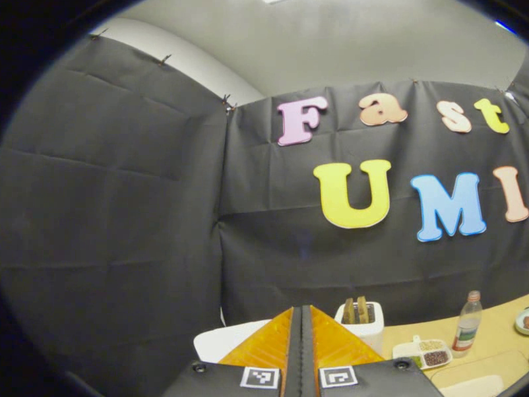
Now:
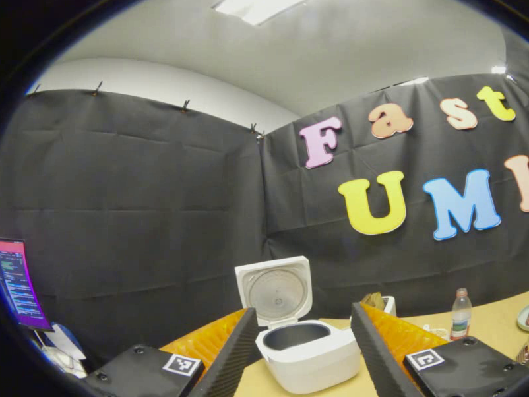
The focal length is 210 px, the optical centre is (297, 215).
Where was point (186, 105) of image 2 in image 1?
[165, 59]
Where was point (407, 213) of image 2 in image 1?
[391, 208]
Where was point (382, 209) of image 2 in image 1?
[362, 199]
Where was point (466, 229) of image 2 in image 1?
[451, 232]
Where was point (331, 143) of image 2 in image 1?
[312, 122]
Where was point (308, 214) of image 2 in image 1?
[270, 197]
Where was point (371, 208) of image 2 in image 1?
[349, 196]
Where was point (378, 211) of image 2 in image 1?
[357, 201]
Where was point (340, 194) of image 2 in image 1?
[315, 178]
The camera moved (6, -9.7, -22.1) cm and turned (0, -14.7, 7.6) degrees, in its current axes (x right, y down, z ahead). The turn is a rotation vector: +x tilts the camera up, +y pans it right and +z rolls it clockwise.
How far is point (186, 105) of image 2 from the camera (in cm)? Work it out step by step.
Match in image 1: (165, 59)
Lens distortion: too large to triangulate
Estimated depth ≈ 110.6 cm
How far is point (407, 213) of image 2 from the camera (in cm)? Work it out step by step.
Match in image 1: (391, 208)
Lens distortion: too large to triangulate
Estimated depth ≈ 97.4 cm
